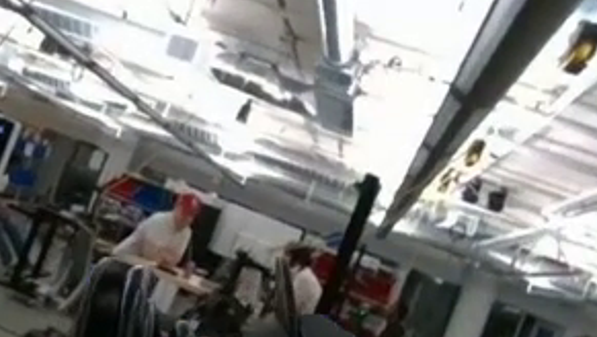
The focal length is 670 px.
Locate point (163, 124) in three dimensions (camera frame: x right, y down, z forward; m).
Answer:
(-1.153, -0.366, 5.566)

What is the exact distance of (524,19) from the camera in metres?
2.069

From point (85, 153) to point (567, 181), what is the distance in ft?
12.412

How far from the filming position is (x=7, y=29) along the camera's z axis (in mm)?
5282

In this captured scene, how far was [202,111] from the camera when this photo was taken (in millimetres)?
5574

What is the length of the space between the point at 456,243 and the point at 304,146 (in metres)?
1.433

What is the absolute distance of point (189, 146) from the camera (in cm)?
555.7

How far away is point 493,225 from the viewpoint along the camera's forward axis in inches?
212.74

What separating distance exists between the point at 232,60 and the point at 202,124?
58.1 cm

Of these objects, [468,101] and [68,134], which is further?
[68,134]

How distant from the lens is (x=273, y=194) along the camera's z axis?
18.004 feet

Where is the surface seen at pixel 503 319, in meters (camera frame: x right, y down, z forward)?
(1.576, 1.181, 5.267)

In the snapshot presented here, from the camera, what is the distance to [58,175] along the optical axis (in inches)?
210.36

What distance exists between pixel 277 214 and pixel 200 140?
90.0 centimetres

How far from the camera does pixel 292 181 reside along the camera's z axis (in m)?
5.499

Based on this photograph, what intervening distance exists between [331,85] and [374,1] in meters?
1.284

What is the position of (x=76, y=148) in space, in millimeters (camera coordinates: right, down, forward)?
(-1849, -162, 5394)

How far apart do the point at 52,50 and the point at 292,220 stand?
2.427 metres

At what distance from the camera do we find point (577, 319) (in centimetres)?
525.4

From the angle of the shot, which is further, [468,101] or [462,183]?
[462,183]
